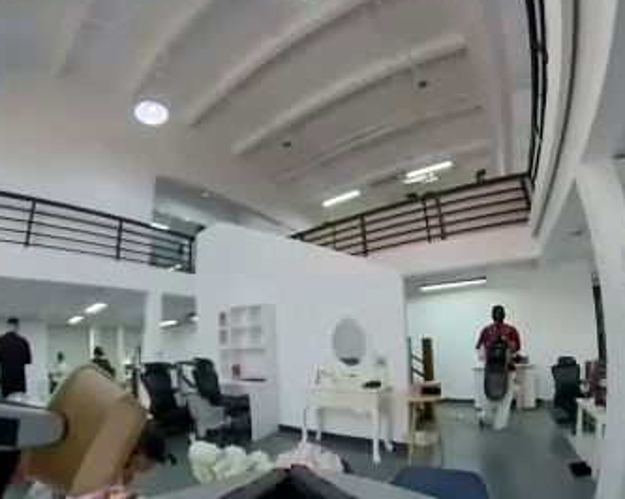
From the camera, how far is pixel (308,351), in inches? 136.6
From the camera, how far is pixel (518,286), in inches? 172.9
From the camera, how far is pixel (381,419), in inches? 100.9
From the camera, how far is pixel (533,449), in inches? 83.2
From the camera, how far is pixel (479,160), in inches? 276.4
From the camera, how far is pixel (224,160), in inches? 279.8
